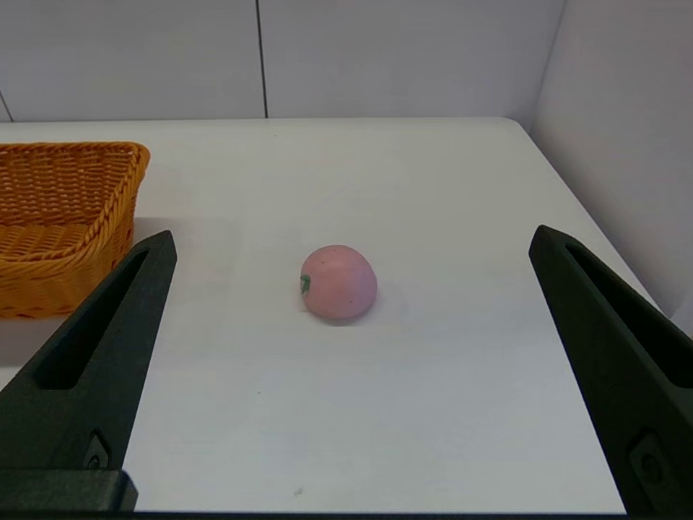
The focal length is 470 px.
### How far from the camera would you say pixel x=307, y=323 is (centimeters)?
37.3 cm

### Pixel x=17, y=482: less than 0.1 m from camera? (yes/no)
yes

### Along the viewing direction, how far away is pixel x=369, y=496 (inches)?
10.5 in

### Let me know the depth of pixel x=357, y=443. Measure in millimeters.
294 mm

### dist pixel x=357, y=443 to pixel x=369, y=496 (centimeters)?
3.4 cm

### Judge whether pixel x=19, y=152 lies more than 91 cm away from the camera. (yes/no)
no

